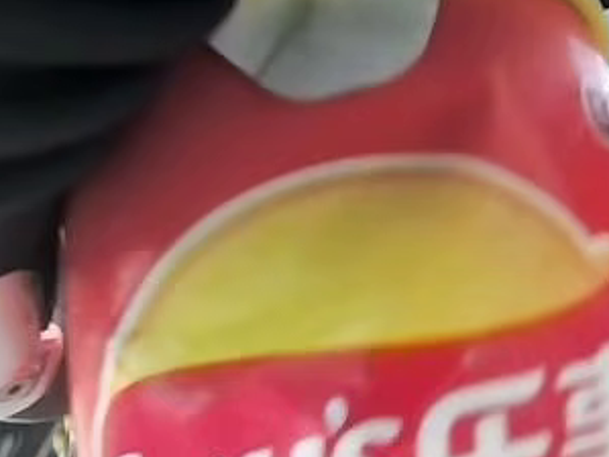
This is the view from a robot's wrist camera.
The z-distance from the camera to the surface at column 96, row 258 is 76 mm.
The distance of the surface at column 96, row 258 from the surface at column 404, row 19 is about 43 mm.
Relative to the camera, the surface at column 540, row 166 sits at a depth of 62 mm.
The surface at column 540, row 166 lies at a distance from the surface at column 530, row 294 of about 13 mm.
From the viewpoint of this photo, the surface at column 188, row 382 is 67 mm away.
